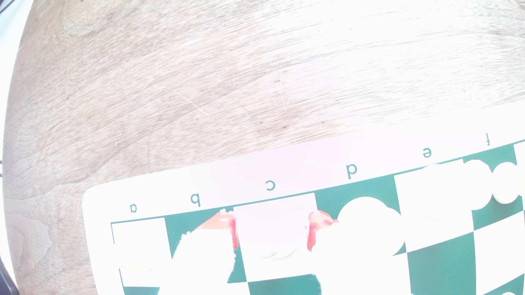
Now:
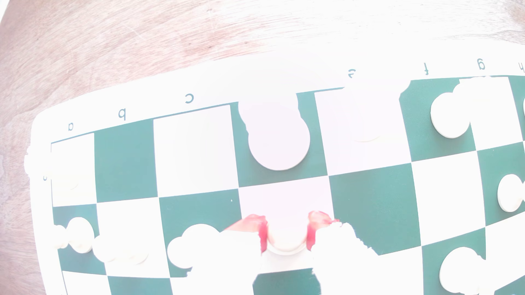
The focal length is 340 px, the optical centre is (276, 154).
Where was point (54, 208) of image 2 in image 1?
[125, 288]
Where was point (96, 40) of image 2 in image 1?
[145, 109]
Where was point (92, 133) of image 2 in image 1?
[162, 218]
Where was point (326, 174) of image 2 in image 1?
[405, 251]
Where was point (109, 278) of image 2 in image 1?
out of view
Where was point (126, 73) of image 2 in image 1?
[192, 153]
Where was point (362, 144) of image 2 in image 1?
[435, 221]
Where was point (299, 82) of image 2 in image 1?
[378, 165]
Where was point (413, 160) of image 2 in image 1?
[475, 228]
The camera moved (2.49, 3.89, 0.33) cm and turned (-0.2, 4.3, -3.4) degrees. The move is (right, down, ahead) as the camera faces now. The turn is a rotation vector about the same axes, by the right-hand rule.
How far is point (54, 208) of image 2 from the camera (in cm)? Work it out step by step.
In image 1: (125, 288)
Lens distortion: too large to triangulate
Depth by eye ≈ 14.9 cm
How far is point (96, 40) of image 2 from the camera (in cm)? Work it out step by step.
In image 1: (145, 109)
Lens distortion: too large to triangulate
Depth by eye ≈ 16.4 cm
